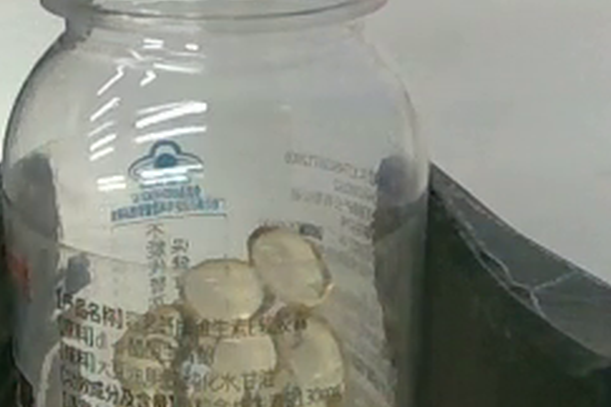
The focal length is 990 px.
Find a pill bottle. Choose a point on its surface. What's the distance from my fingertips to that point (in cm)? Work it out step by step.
Where the fingertips would meet: pixel (221, 172), depth ≈ 14.9 cm
Pill bottle: pixel (220, 172), depth ≈ 9.5 cm
Forward = object depth − fingertip depth = 9.5 − 14.9 = -5.4 cm
Right of the fingertips ≈ 0.1 cm
Down from the fingertips ≈ -0.6 cm
Straight-line distance = √(forward² + right² + down²) = √((-5.4)² + 0.1² + (-0.6)²) = 5.4 cm
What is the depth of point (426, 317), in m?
0.12
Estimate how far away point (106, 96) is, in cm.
9.7
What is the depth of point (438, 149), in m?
0.39
